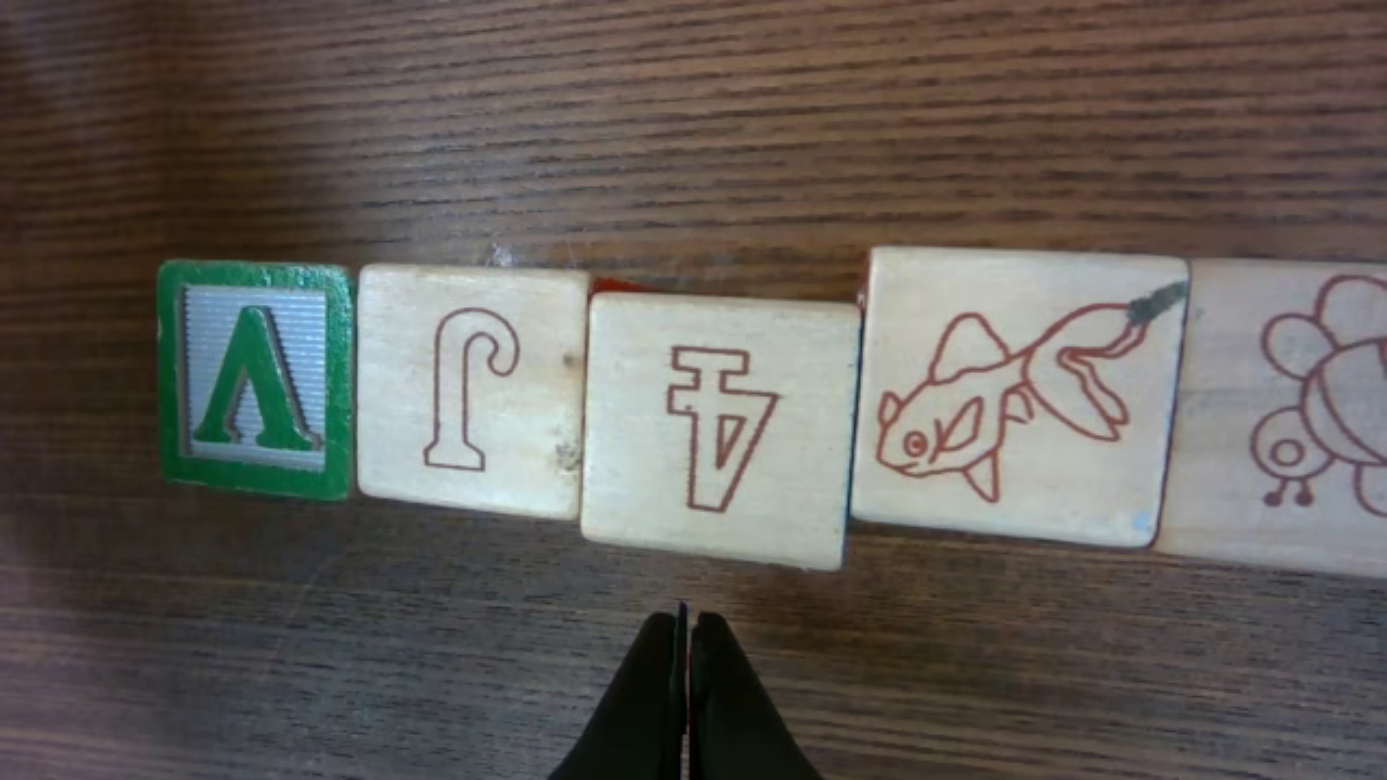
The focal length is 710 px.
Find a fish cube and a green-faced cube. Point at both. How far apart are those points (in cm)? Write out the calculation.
Fish cube: at (1015, 399), depth ≈ 7.0 cm
Green-faced cube: at (256, 378), depth ≈ 8.9 cm
Gap across the image ≈ 8.8 cm
Depth gap = 8.9 − 7.0 = 1.9 cm
Distance = √(gap across the image² + depth gap²) = √(8.8² + 1.9²) = 9.0 cm
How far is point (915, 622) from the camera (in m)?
0.104
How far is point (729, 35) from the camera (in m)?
0.103
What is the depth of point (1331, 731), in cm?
9.4
